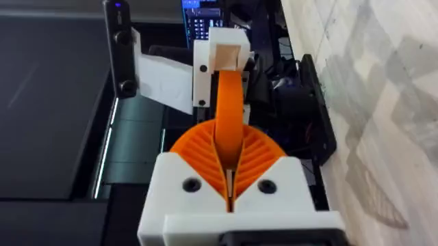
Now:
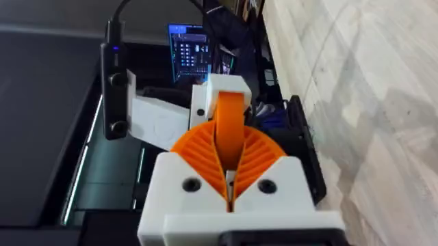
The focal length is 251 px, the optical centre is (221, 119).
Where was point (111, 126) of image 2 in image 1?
[120, 85]
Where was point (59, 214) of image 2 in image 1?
[90, 189]
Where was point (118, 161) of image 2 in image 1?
[140, 140]
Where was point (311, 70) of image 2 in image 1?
[324, 26]
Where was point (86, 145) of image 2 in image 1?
[110, 127]
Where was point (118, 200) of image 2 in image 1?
[142, 177]
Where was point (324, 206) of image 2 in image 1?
[335, 161]
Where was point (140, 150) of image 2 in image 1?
[161, 130]
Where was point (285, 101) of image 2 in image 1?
[297, 62]
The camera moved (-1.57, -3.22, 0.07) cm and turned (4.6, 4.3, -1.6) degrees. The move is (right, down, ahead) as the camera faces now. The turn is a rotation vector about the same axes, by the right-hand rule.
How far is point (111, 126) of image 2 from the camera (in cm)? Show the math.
Match in image 1: (120, 85)
Lens distortion: small
Without the rotation = (120, 85) rotated by (-4.6, -4.3, 1.6) degrees = (99, 101)
Parallax in y = 101 - 126 = -25 px
Pixels from centre = 101 - 119 = -18 px
Depth = (focal length × move down - pixels from centre × move ahead) / parallax = (251 × (-3.22) - (-18) × 0.07) / (-25) = (-808.22 - (-1.26)) / (-25) = -806.96 / (-25) = 32.3 cm
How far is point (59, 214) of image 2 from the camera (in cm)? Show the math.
Match in image 1: (90, 189)
Lens distortion: small
Without the rotation = (90, 189) rotated by (-4.6, -4.3, 1.6) degrees = (59, 211)
Parallax in y = 211 - 214 = -3 px, too small to triangulate
Depth ≈ 255.7 cm
